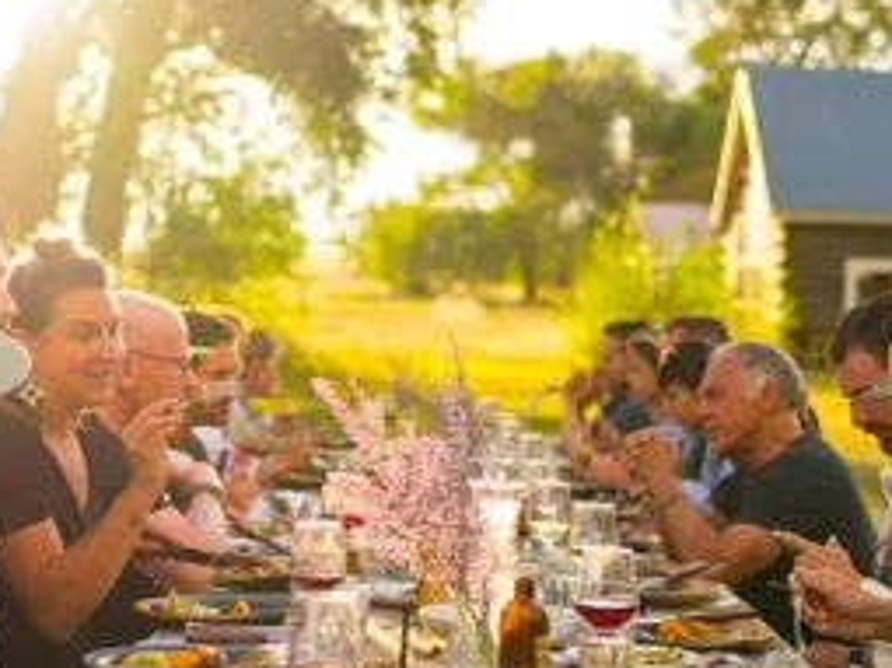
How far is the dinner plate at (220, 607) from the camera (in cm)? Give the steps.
Opposite edges: (136, 608), (287, 607)
Actual size ≈ 36.8 cm
Size in the image = sqrt((287 - 136)^2 + (608 - 607)^2) = 151 px
Focal length ≈ 2350 px
Distance from the camera = focal length * actual size / size in the image = 2350 * 36.8 / 151 = 572.7 cm
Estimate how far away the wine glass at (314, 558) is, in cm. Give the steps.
Opposite edges: (318, 517), (318, 590)
Actual size ≈ 16.6 cm
Size in the image = 590 - 517 = 73 px
Distance from the camera = focal length * actual size / size in the image = 2350 * 16.6 / 73 = 534.4 cm
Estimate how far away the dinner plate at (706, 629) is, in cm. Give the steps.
Opposite edges: (641, 630), (771, 630)
Actual size ≈ 29.7 cm
Size in the image = 771 - 641 = 130 px
Distance from the camera = focal length * actual size / size in the image = 2350 * 29.7 / 130 = 536.9 cm
